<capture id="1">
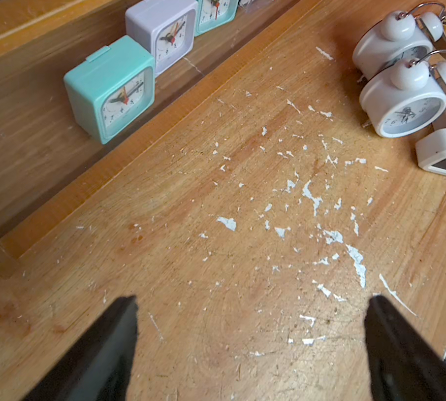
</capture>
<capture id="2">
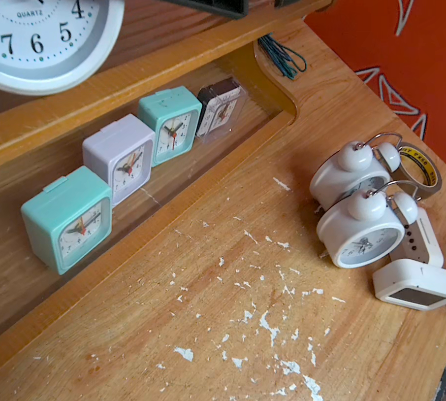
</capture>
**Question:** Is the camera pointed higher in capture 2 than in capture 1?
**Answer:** yes

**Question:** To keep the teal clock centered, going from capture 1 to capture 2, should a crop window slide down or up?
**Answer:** down

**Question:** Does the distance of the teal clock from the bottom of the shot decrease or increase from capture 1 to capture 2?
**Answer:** decrease

